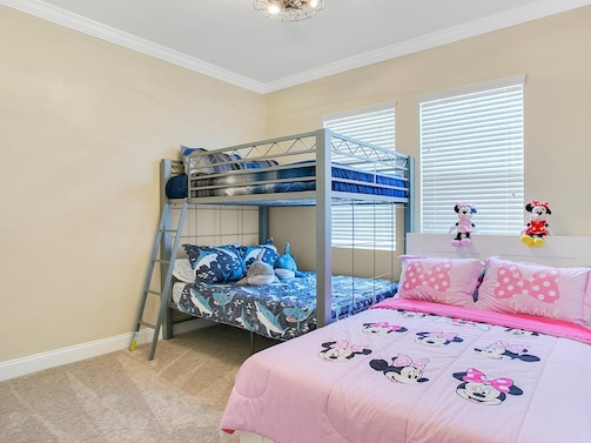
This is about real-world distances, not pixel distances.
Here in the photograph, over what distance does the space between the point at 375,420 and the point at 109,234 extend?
9.01 feet

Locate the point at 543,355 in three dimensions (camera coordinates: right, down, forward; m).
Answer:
(1.13, 0.61, 1.64)

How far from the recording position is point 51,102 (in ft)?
9.50

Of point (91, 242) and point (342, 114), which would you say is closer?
point (91, 242)

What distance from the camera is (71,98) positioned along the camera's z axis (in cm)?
299

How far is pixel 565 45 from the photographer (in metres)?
2.57

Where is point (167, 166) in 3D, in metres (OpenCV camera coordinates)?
(-1.19, -0.52, 3.54)

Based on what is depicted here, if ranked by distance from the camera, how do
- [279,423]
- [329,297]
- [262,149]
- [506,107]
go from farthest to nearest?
[262,149] > [506,107] > [329,297] > [279,423]

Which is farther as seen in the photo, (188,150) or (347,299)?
(188,150)

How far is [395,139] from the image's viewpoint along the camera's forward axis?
343 centimetres

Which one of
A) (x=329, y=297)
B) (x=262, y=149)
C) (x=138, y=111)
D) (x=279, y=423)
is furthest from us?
(x=262, y=149)

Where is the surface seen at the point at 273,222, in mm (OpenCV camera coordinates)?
(-260, 15, 4440)

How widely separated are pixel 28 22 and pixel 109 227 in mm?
1591

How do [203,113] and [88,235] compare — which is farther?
[203,113]

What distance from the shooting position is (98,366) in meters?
2.91

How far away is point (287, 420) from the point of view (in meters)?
1.49

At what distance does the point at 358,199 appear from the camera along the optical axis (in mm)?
2595

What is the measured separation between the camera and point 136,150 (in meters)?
3.39

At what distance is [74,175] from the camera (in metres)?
3.02

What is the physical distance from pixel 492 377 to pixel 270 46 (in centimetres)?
311

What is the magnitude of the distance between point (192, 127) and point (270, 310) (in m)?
2.15

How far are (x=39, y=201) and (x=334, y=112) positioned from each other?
2.69 meters

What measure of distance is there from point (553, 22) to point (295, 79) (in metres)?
2.39
